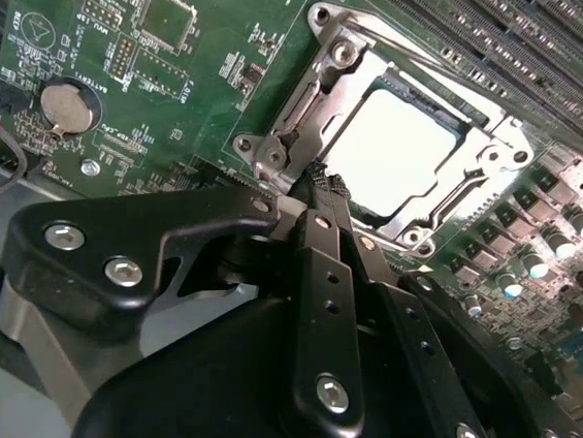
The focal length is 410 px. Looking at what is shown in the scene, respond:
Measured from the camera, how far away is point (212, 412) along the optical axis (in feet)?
0.195

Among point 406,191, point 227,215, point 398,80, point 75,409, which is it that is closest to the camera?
point 75,409

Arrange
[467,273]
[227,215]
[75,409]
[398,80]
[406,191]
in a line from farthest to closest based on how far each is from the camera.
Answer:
[467,273], [406,191], [398,80], [227,215], [75,409]

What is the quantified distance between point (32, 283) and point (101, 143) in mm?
118

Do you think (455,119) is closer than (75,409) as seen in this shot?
No

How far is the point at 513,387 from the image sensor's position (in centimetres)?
8.7

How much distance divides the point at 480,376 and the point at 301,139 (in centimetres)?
9.9

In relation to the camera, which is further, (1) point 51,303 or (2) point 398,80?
(2) point 398,80

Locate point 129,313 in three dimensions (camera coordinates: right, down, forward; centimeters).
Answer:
(-2.6, 1.5, 6.6)

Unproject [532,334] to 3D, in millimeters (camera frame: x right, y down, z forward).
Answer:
(127, 61, 214)

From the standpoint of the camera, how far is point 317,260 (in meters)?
0.096

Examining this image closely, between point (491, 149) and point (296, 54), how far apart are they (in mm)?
80

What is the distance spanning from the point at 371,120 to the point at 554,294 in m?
0.133

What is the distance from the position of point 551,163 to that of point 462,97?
4.9 centimetres

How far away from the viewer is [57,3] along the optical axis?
5.55 inches

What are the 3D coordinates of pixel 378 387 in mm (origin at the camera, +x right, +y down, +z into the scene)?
(16, 32, 77)

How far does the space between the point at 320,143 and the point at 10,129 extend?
0.130m

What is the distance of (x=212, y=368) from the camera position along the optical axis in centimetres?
6.6

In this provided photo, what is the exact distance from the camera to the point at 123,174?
0.177 metres

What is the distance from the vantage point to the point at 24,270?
6.5 centimetres

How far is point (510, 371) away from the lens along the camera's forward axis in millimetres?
93

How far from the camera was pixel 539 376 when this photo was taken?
0.712 ft

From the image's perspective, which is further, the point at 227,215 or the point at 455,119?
the point at 455,119
